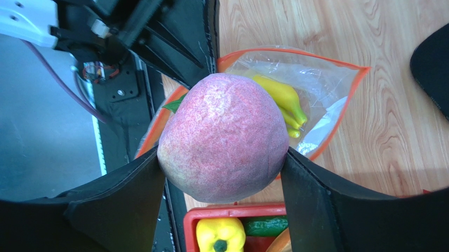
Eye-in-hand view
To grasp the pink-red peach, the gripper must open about 6.4 cm.
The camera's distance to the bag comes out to 38.3 cm.
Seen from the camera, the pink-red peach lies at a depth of 10.9 cm.
